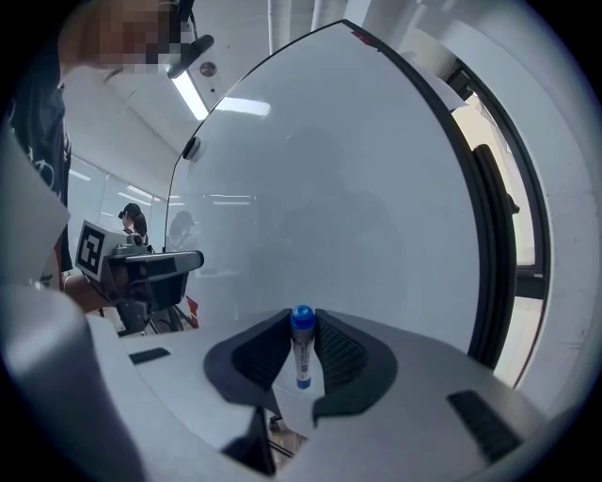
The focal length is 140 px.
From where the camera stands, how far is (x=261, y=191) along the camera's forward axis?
217 mm

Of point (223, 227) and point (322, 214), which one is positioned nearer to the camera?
point (322, 214)

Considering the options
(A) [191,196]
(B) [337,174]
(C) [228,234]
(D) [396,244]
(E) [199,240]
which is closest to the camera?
(D) [396,244]

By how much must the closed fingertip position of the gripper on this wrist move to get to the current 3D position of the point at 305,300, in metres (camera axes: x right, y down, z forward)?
(0.010, 0.023, 0.063)

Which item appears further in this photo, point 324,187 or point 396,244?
point 324,187

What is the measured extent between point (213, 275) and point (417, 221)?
1.232 feet

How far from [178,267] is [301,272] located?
16.0 centimetres

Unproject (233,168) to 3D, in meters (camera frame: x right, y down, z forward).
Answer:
(-0.149, -0.153, 0.269)

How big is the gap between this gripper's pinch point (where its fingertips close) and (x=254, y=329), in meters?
0.041

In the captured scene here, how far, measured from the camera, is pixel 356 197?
0.143 metres

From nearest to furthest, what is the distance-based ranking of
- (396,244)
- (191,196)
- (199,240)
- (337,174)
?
(396,244)
(337,174)
(199,240)
(191,196)

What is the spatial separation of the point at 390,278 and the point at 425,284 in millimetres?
34

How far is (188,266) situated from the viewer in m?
0.155

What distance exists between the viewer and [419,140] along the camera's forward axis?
10.6 centimetres

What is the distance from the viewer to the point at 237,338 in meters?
0.060

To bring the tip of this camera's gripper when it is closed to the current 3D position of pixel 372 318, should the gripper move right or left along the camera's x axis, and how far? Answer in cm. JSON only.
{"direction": "right", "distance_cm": 7.9}

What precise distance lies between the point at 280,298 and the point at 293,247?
0.077m

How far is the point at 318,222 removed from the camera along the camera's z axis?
0.541 ft

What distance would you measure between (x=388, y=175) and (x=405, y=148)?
0.038m

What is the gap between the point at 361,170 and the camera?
14.0 cm

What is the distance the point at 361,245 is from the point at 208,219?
1.165ft

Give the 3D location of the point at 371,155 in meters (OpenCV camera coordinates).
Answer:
(0.075, -0.092, 0.134)

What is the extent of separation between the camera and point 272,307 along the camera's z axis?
198 millimetres

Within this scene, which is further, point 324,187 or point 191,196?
point 191,196

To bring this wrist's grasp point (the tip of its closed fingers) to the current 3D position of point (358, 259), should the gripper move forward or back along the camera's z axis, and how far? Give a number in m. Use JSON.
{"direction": "forward", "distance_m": 0.033}

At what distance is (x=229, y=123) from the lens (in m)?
0.312

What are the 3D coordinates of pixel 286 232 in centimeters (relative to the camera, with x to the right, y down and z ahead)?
(-2.2, -1.1, 18.8)
